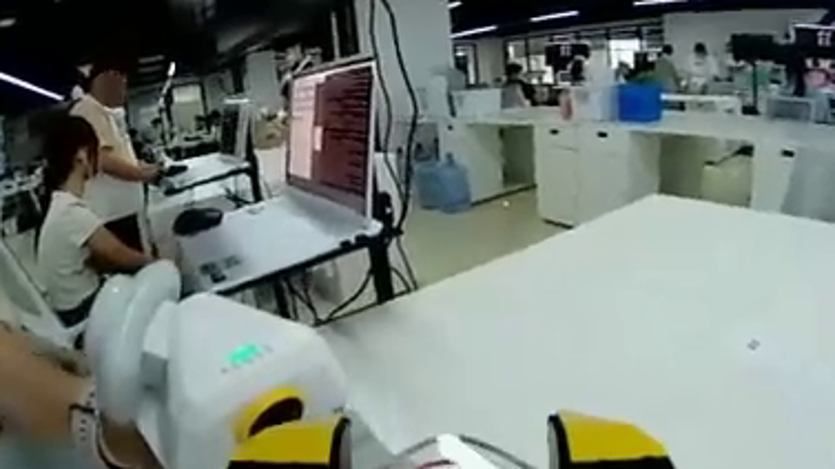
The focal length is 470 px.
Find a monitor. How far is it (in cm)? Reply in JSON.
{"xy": [333, 100], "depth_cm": 69.9}
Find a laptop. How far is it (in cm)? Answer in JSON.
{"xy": [284, 233], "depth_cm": 66.8}
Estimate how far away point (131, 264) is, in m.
1.27
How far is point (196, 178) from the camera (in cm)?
141.7
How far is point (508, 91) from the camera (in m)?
3.94
